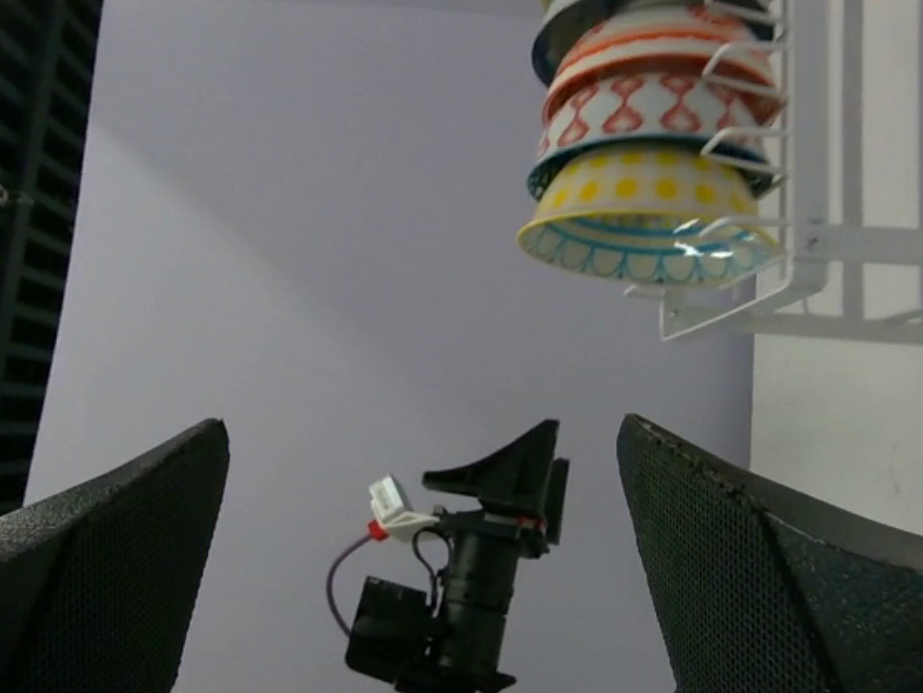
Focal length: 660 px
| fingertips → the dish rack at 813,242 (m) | 0.177 |
